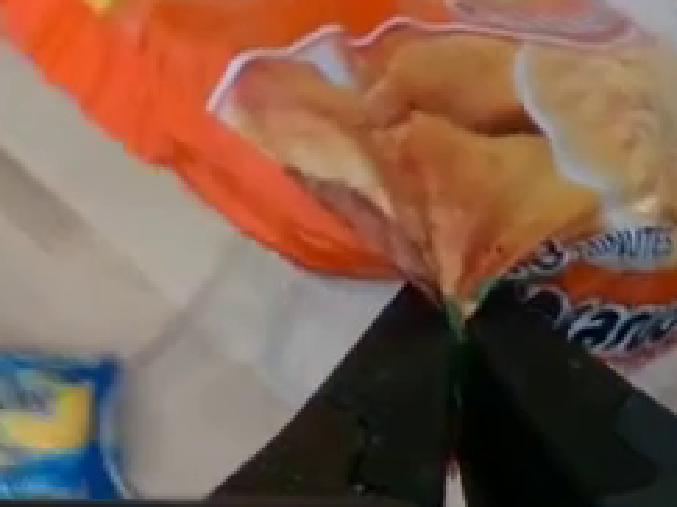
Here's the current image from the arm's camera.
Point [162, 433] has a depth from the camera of 43.4 centimetres.
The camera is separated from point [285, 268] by 39.8 centimetres.
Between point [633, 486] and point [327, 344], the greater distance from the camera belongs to point [327, 344].
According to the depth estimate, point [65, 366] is 43.0 centimetres from the camera.
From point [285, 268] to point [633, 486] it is 34.0 centimetres.
